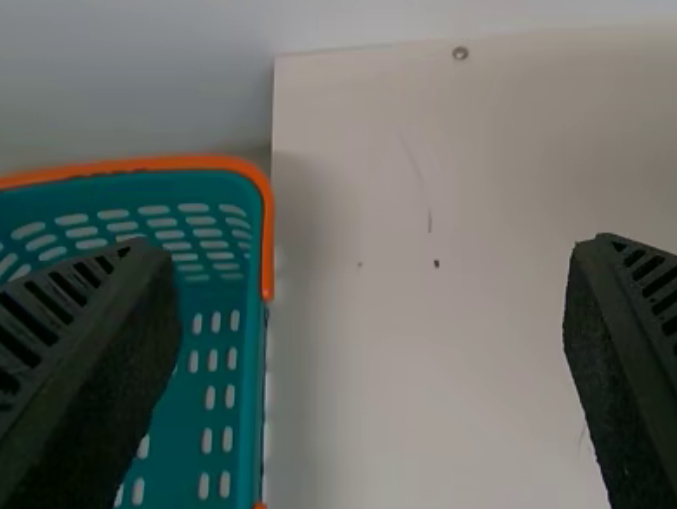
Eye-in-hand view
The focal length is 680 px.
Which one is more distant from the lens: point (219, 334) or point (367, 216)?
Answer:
Point (219, 334).
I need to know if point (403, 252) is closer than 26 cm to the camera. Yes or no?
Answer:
No.
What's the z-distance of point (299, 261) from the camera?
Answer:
53.4 cm.
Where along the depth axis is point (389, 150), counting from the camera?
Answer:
56.5 cm.
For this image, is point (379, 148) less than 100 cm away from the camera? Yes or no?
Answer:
Yes.
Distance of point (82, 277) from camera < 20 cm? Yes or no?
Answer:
Yes.
